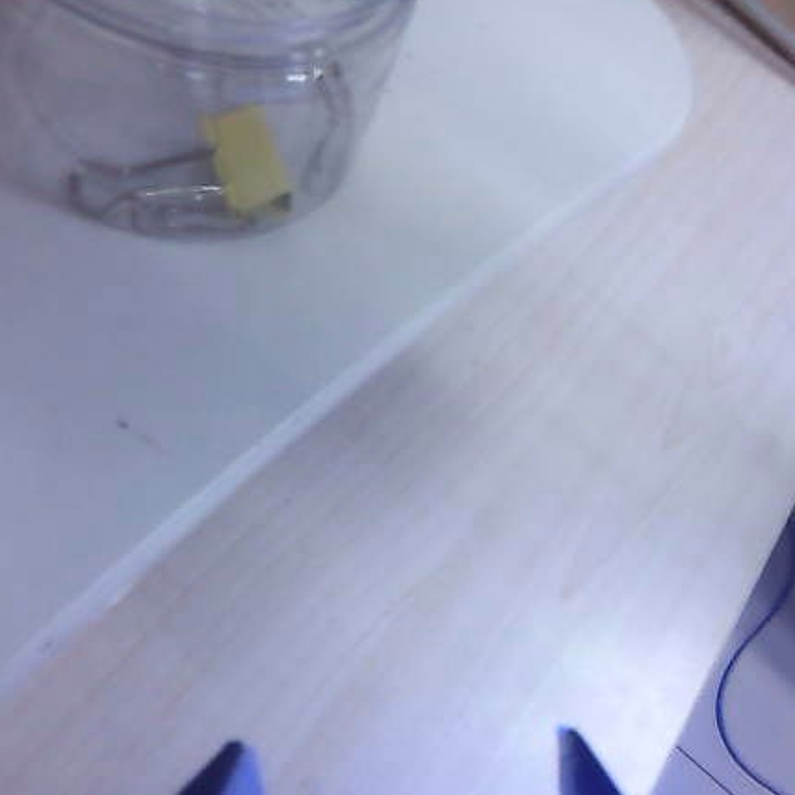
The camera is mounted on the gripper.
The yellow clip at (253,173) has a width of 1.6 cm.
